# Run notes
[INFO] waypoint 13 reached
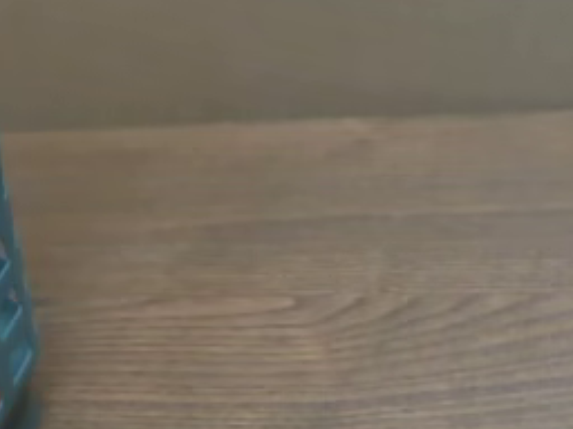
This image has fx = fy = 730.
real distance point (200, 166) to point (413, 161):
16.5 cm
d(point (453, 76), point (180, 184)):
24.3 cm
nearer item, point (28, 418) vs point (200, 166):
point (28, 418)
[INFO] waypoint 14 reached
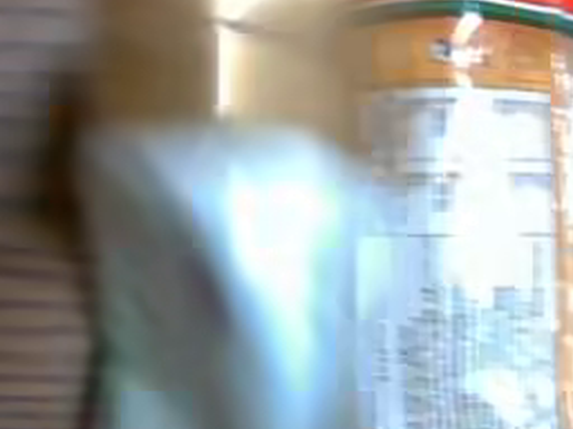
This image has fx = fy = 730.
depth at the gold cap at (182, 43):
13.9 cm
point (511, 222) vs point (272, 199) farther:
point (511, 222)
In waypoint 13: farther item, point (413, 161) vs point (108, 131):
point (108, 131)
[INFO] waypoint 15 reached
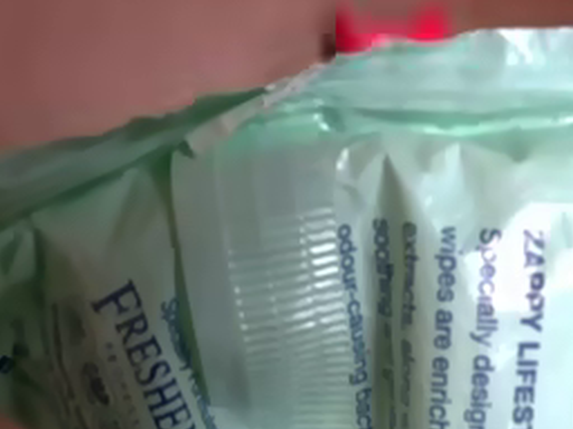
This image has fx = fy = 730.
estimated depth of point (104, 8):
45.0 cm
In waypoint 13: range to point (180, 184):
55.0 cm
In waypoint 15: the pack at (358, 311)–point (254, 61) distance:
42.8 cm
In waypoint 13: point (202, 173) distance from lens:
56.5 cm
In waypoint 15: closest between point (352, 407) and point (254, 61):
point (352, 407)
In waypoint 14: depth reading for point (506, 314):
15.8 cm
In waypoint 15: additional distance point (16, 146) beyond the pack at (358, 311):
37.1 cm
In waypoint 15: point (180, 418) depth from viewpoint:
6.2 cm
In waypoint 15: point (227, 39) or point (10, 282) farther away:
point (227, 39)
